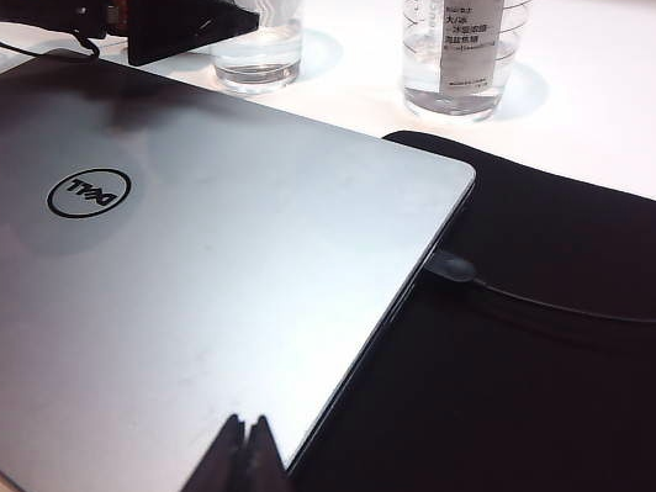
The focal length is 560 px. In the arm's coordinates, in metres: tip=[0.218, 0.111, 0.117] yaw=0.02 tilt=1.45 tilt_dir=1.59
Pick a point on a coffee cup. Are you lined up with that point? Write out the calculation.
Coffee cup: pixel (259, 0)
Where the gripper would land if it went straight down: below the picture
Offset right in the picture: about -0.026 m
Offset up in the picture: about 0.315 m
Picture right, in the arm's axes = (cos(yaw), sin(yaw)) = (cos(0.02), sin(0.02)) = (1.000, 0.020)
Picture up, in the arm's axes = (-sin(yaw), cos(yaw)) = (-0.020, 1.000)
Move = offset right * picture right + offset up * picture up = -0.026 * (1.000, 0.020) + 0.315 * (-0.020, 1.000) = (-0.032, 0.314) m
Target = tip + move = (0.218, 0.111) + (-0.032, 0.314) = (0.186, 0.425) m
Distance to move = sqrt((-0.032)^2 + 0.314^2) = 0.316 m
Lined up (within 0.02 m)? 0.316 >= 0.02, so no
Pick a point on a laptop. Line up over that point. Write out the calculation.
Laptop: pixel (173, 296)
Where the gripper would land if it went straight down: below the picture
Offset right in the picture: about -0.046 m
Offset up in the picture: about 0.107 m
Picture right, in the arm's axes = (cos(yaw), sin(yaw)) = (cos(0.02), sin(0.02)) = (1.000, 0.020)
Picture up, in the arm's axes = (-sin(yaw), cos(yaw)) = (-0.020, 1.000)
Move = offset right * picture right + offset up * picture up = -0.046 * (1.000, 0.020) + 0.107 * (-0.020, 1.000) = (-0.048, 0.106) m
Target = tip + move = (0.218, 0.111) + (-0.048, 0.106) = (0.170, 0.217) m
Distance to move = sqrt((-0.048)^2 + 0.106^2) = 0.116 m
Lined up before the move (within 0.02 m)? 0.116 >= 0.02, so no
